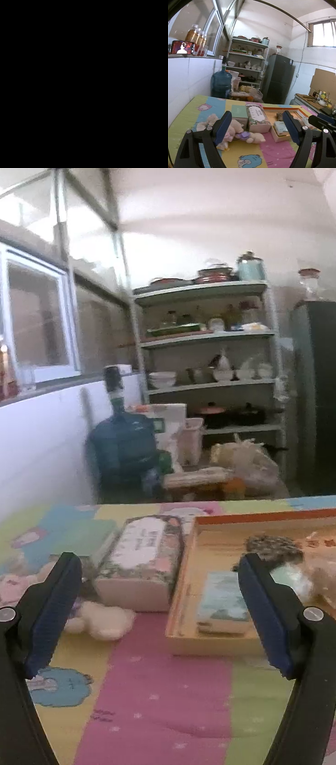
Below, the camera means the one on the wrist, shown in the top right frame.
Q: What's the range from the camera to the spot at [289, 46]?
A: Around 239.8 centimeters.
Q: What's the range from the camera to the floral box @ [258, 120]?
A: Around 27.9 centimeters.
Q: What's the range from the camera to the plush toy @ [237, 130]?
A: Around 21.8 centimeters.
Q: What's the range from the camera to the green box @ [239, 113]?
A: Around 28.6 centimeters.
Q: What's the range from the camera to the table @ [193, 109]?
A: Around 31.6 centimeters.
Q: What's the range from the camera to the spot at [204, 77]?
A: Around 65.4 centimeters.
